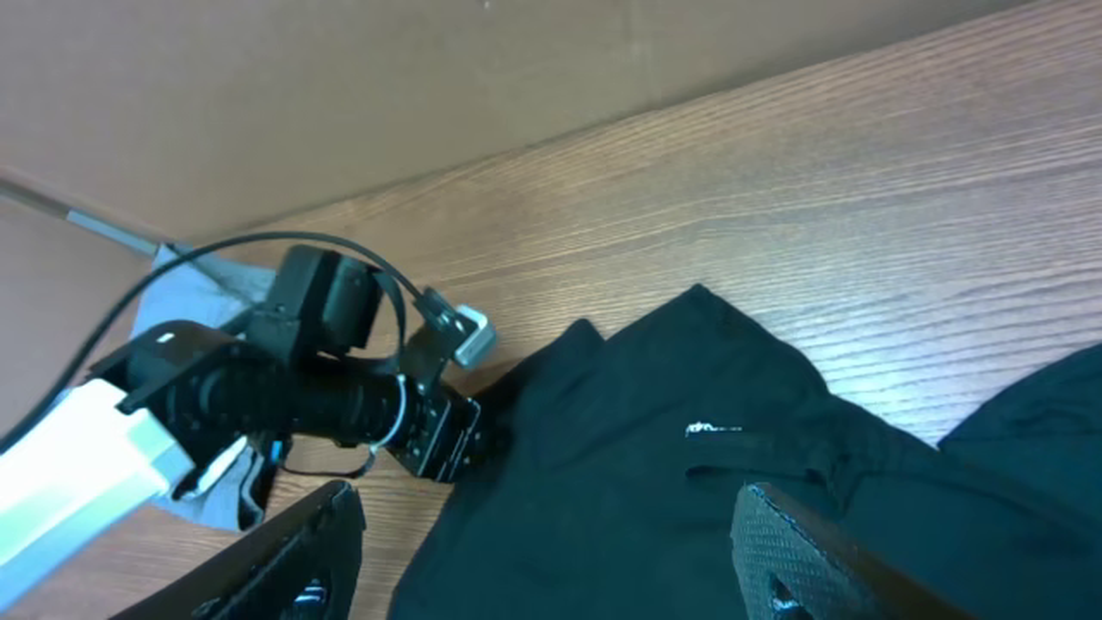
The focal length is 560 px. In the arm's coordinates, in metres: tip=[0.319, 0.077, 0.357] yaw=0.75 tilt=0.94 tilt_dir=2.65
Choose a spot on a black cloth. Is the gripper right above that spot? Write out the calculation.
Black cloth: pixel (660, 415)
Spot straight below the gripper: (757, 559)
Gap right in the image: about -0.063 m
Gap up in the image: about 0.112 m
Image right, in the arm's axes = (cos(yaw), sin(yaw)) = (cos(0.75), sin(0.75)) = (0.732, 0.682)
Image up, in the arm's axes = (-sin(yaw), cos(yaw)) = (-0.682, 0.732)
Move = gap right * image right + gap up * image up = -0.063 * (0.732, 0.682) + 0.112 * (-0.682, 0.732) = (-0.122, 0.039) m
Goal = tip + move = (0.319, 0.077) + (-0.122, 0.039) = (0.197, 0.116) m
Length of the move = sqrt((-0.122)^2 + 0.039^2) = 0.128 m
Lined up (within 0.02 m)? 0.128 >= 0.02, so no
